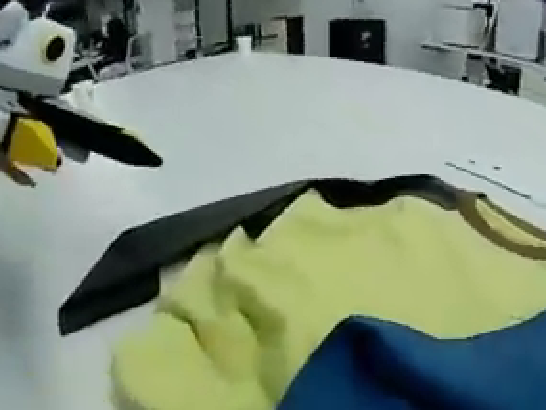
Query: Is the point at (343,131) more remote from the camera than the point at (62,261)?
Options: Yes | No
Result: Yes
Query: Tell me the distance from the viewpoint to the point at (146,271).
Options: 30.4 centimetres | 7.3 centimetres | 14.9 centimetres | 3.5 centimetres
Result: 30.4 centimetres
Query: The point at (154,322): less than 50 centimetres from camera?
Options: No | Yes
Result: Yes
Query: Does the gap between the lens and the point at (250,200) exceed 75 centimetres?
Options: No | Yes
Result: No
Query: Between the point at (165,75) and the point at (204,10), which is further from where the shot was taken?
Options: the point at (165,75) | the point at (204,10)
Result: the point at (204,10)
